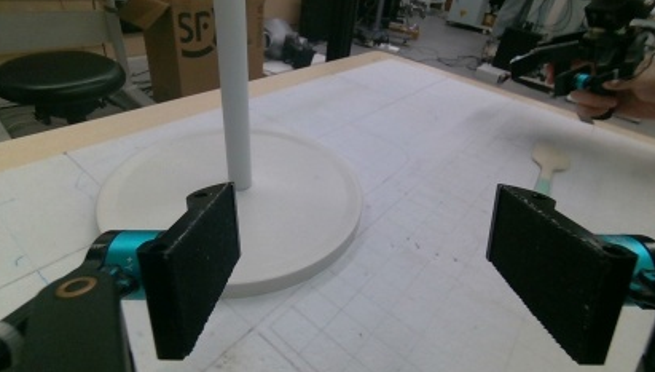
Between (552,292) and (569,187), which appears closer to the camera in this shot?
(552,292)

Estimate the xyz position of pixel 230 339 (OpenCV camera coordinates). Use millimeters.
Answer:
(-55, 87, 197)

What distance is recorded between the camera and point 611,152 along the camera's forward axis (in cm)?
47.2

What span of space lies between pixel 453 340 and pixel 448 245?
87 mm

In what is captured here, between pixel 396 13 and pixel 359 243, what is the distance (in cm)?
371.3

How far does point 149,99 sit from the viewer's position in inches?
66.93

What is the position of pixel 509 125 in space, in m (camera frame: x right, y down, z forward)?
(0.270, -0.090, 0.510)

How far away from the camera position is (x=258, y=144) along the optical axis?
13.96 inches

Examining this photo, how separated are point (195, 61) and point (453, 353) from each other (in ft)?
5.528

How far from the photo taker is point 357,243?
0.271 metres

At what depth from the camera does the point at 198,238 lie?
79mm

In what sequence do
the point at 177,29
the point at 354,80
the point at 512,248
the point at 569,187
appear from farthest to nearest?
1. the point at 177,29
2. the point at 354,80
3. the point at 569,187
4. the point at 512,248

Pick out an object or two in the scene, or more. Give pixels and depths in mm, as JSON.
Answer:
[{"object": "spoon", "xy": [547, 166], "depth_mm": 413}]

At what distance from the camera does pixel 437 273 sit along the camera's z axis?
10.05 inches

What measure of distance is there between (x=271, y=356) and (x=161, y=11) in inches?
63.19

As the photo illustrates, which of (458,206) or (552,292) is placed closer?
(552,292)

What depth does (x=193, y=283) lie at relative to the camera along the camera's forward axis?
0.248 ft

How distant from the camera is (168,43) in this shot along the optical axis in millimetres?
1515
